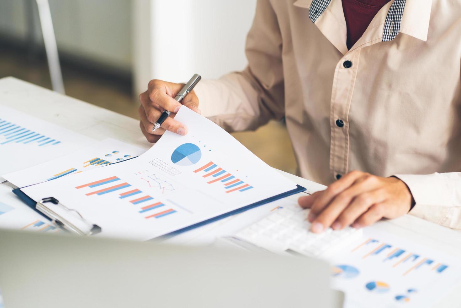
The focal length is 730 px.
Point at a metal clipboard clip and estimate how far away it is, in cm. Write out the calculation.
Position in the image: (64, 221)
Edge pixels: (37, 202), (97, 233)
Size in the image = √((97 - 37)² + (233 - 202)²) = 68 px
Physical size ≈ 8.3 cm
Depth = focal length × physical size / size in the image = 730 × 8.3 / 68 = 89.1 cm
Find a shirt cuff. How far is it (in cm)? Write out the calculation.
Position in the image: (428, 195)
Edge pixels: (412, 174), (445, 218)
Size in the image = √((445 - 412)² + (218 - 174)²) = 55 px
Physical size ≈ 7.1 cm
Depth = focal length × physical size / size in the image = 730 × 7.1 / 55 = 94.2 cm
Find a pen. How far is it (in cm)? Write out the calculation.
Position in the image: (178, 99)
Edge pixels: (152, 130), (198, 74)
Size in the image = √((198 - 152)² + (130 - 74)²) = 72 px
Physical size ≈ 11.9 cm
Depth = focal length × physical size / size in the image = 730 × 11.9 / 72 = 120.7 cm
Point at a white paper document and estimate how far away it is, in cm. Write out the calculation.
Position in the image: (168, 183)
Edge pixels: (24, 192), (294, 183)
Size in the image = √((294 - 24)² + (192 - 183)²) = 270 px
Physical size ≈ 36.3 cm
Depth = focal length × physical size / size in the image = 730 × 36.3 / 270 = 98.1 cm
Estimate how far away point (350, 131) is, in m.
1.210
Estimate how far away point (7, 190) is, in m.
0.975
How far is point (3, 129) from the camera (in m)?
1.172
